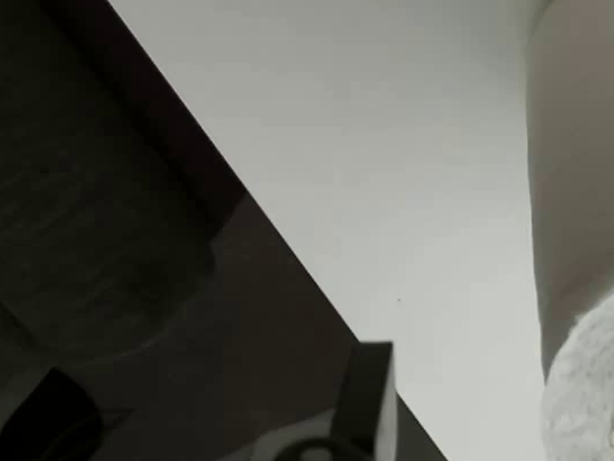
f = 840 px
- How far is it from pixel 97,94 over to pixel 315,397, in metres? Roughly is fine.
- approx. 0.79 metres
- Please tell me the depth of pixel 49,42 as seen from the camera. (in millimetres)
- approx. 969 millimetres
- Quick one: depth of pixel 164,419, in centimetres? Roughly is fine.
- approx. 170 centimetres
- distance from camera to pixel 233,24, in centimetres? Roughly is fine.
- approx. 46 centimetres
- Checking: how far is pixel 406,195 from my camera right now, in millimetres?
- approx. 485 millimetres
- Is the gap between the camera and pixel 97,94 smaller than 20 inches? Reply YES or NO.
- NO
